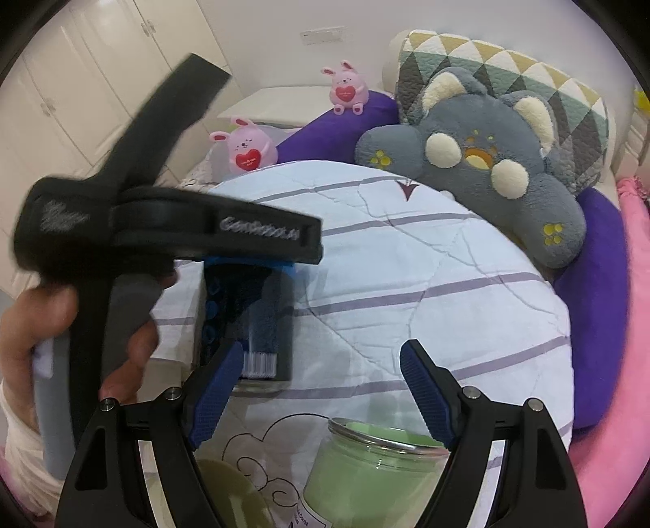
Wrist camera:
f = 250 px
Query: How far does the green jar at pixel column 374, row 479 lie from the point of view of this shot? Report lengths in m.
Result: In this image, the depth of the green jar at pixel column 374, row 479 is roughly 0.073 m.
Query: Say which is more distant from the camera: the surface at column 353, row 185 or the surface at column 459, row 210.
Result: Given the surface at column 353, row 185 and the surface at column 459, row 210, the farther one from the lens is the surface at column 353, row 185.
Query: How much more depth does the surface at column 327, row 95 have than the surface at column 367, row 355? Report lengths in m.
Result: Behind the surface at column 367, row 355, at a greater camera distance, sits the surface at column 327, row 95, by 0.788 m.
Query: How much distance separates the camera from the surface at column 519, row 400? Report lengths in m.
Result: The depth of the surface at column 519, row 400 is 0.109 m.
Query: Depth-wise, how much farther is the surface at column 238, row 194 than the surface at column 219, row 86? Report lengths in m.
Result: The difference in camera distance, the surface at column 238, row 194 minus the surface at column 219, row 86, is 0.190 m.
